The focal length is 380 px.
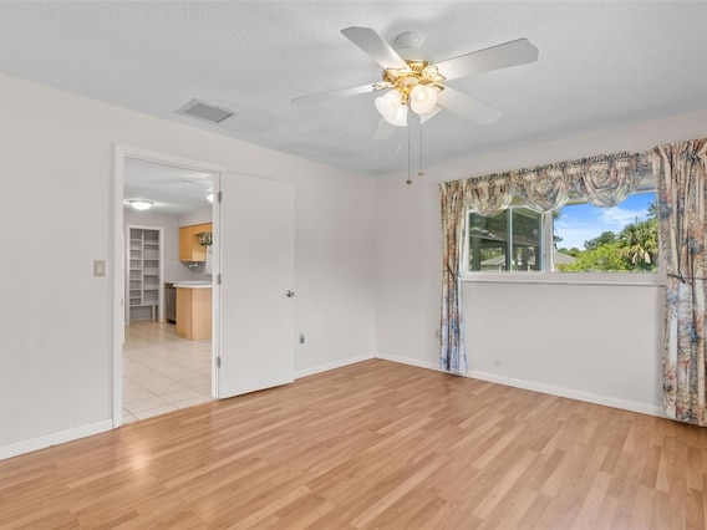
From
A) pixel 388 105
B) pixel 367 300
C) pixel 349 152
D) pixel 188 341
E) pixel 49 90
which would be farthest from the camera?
pixel 188 341

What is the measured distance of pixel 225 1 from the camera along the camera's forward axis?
1.77m

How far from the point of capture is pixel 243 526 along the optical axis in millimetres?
1805

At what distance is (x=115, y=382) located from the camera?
286 centimetres

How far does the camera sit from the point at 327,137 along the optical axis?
3.62 metres

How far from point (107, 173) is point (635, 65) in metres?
3.66

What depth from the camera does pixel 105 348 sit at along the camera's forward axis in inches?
112

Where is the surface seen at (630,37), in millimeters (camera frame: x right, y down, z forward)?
(1481, -1216, 2051)

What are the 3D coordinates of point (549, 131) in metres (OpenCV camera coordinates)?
(1.77, -1.21, 3.45)

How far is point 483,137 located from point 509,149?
54cm

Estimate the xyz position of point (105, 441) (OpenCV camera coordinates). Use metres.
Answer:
(-1.76, 1.25, 2.66)

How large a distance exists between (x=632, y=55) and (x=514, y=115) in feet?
3.04

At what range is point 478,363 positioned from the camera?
4.24 meters

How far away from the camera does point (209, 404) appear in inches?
133

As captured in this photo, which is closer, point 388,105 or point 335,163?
point 388,105

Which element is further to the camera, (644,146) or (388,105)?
(644,146)

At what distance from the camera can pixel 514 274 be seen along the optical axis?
4.05m

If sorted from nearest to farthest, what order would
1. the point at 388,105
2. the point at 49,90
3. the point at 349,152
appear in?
the point at 388,105
the point at 49,90
the point at 349,152

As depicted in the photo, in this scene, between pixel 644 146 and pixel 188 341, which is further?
pixel 188 341

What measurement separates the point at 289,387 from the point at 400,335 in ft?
5.53

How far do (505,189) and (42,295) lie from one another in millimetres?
4088

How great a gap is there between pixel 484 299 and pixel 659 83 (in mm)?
2364

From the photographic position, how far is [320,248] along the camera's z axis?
456 centimetres
